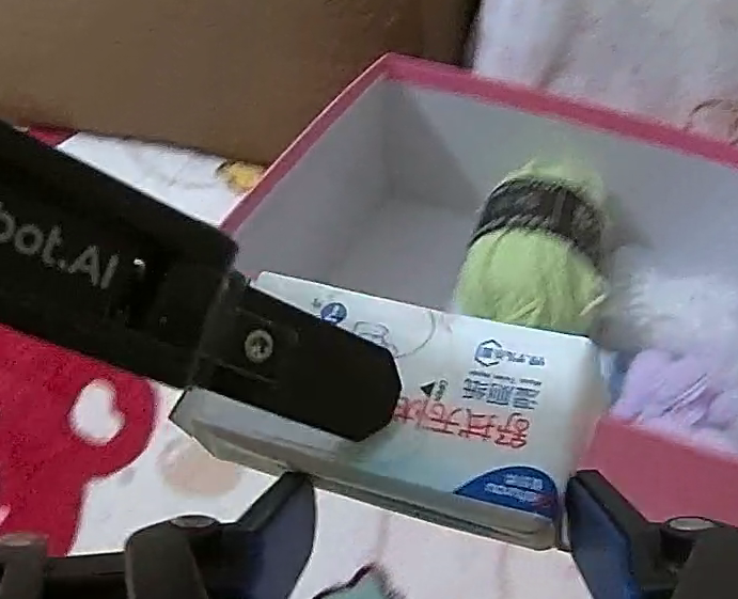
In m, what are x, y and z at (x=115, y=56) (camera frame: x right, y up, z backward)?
(-0.192, 0.181, -0.552)

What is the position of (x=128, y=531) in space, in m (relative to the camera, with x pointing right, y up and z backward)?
(-0.126, -0.119, -0.384)

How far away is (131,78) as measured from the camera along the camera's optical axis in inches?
21.98

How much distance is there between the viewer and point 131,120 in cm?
58.4

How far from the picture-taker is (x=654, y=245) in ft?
1.528

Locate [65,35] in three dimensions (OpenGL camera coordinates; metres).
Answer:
(-0.238, 0.203, -0.558)

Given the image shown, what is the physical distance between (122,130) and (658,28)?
407 mm

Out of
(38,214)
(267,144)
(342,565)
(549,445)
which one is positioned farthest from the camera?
(267,144)

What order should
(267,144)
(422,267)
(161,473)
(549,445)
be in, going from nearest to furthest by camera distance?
(549,445), (161,473), (422,267), (267,144)

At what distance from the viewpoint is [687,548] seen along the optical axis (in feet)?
0.305

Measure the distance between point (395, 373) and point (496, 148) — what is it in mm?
364

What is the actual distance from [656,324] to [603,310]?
33 mm

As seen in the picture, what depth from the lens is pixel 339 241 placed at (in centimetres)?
49.4

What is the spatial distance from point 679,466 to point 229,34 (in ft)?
1.290

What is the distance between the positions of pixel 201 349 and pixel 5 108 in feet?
2.066

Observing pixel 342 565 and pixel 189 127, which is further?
pixel 189 127

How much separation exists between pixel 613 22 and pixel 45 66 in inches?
17.08

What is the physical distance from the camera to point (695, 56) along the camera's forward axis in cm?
40.4

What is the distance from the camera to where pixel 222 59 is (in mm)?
520

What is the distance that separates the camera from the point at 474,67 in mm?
505

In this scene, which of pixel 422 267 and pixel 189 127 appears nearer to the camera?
pixel 422 267

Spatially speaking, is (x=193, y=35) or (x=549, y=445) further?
(x=193, y=35)

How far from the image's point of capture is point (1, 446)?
41.8cm
